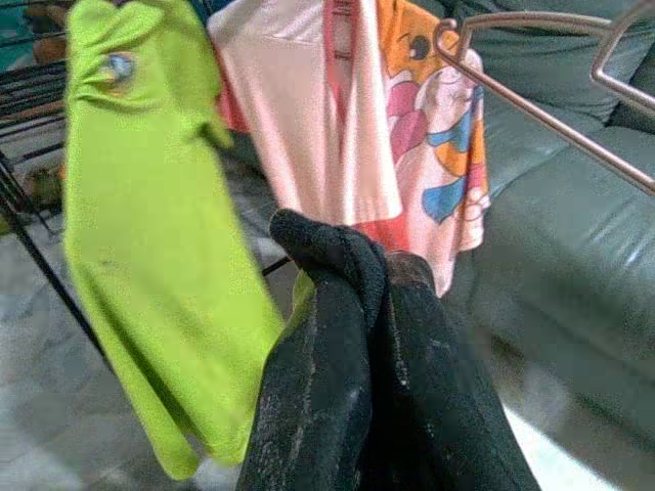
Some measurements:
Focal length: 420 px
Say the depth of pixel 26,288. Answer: The camera sees pixel 26,288 at a depth of 107.5 cm.
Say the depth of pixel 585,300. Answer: The camera sees pixel 585,300 at a depth of 59.5 cm.
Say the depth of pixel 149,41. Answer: The camera sees pixel 149,41 at a depth of 42.8 cm.
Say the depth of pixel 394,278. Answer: The camera sees pixel 394,278 at a depth of 7.6 cm.
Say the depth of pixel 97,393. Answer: The camera sees pixel 97,393 at a depth of 87.2 cm.
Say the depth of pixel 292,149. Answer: The camera sees pixel 292,149 at a depth of 59.2 cm.
